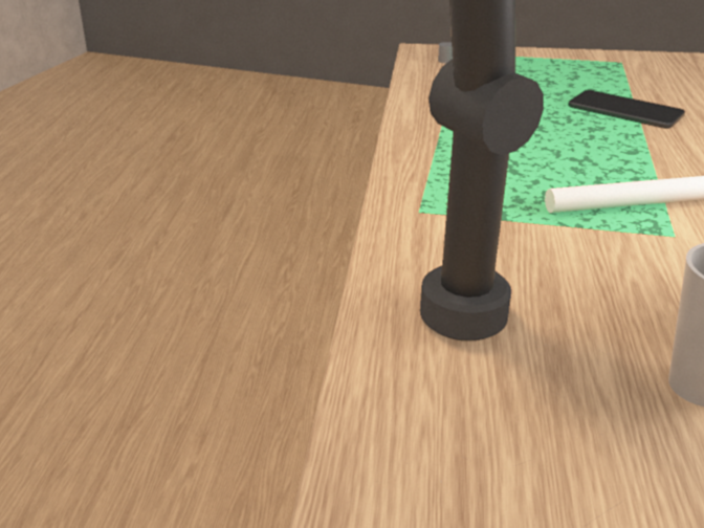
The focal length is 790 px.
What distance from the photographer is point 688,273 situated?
0.544 meters

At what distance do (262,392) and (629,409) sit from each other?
4.282ft

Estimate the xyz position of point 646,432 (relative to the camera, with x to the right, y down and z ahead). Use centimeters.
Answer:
(20.4, 11.7, 55.5)

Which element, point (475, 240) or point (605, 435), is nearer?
point (605, 435)

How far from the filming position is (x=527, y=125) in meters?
0.560

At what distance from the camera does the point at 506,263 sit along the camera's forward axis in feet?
2.443

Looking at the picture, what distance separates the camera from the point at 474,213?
59.3 centimetres

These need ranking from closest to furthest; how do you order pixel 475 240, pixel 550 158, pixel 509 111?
pixel 509 111 → pixel 475 240 → pixel 550 158

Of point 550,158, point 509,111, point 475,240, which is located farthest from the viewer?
point 550,158

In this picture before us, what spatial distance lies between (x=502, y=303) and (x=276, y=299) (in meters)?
1.530

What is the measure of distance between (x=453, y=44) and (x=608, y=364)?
10.75 inches

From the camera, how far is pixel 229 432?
66.52 inches

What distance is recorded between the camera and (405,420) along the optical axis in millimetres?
561

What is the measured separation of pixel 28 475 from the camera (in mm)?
1575

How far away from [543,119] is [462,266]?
50.4 centimetres

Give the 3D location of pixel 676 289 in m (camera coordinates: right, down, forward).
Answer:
(0.287, 0.023, 0.709)

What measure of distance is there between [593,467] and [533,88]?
25.8cm

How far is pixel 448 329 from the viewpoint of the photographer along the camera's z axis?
63.5 centimetres

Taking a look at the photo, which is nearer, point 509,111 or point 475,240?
point 509,111

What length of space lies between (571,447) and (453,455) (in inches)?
3.20

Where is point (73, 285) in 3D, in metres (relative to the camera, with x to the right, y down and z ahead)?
(-0.776, 0.060, 2.172)

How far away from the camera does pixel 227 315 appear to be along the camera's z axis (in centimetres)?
205.6
